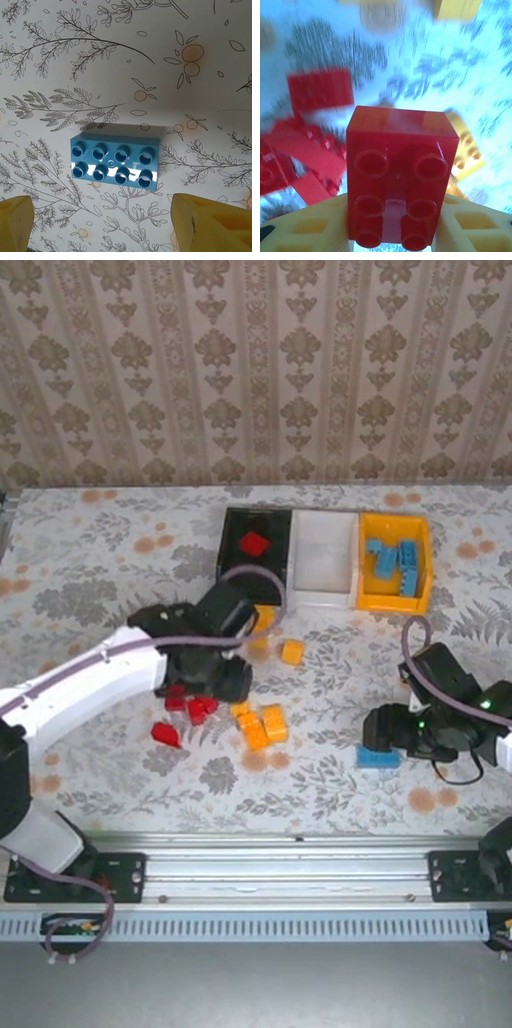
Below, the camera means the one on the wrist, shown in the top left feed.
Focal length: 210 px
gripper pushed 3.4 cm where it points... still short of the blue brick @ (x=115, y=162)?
Yes.
